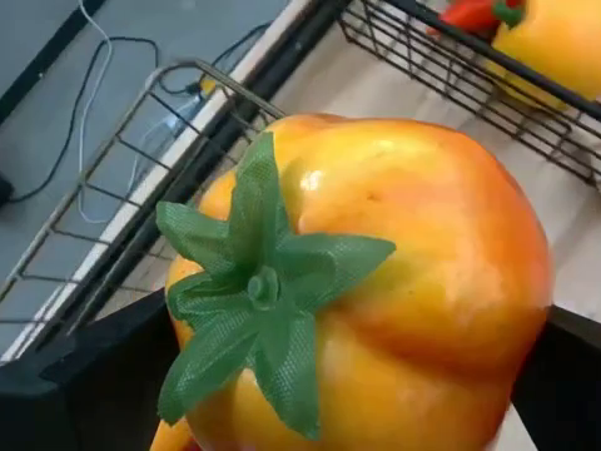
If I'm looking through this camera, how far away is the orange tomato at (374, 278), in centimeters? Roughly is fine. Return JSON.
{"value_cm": 7}
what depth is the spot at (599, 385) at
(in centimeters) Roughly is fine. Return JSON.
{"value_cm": 7}
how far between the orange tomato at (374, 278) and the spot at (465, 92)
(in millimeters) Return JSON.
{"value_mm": 283}
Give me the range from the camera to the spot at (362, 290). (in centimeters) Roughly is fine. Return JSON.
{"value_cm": 7}
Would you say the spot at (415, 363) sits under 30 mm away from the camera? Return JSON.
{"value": false}
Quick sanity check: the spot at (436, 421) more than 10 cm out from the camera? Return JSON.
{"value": false}
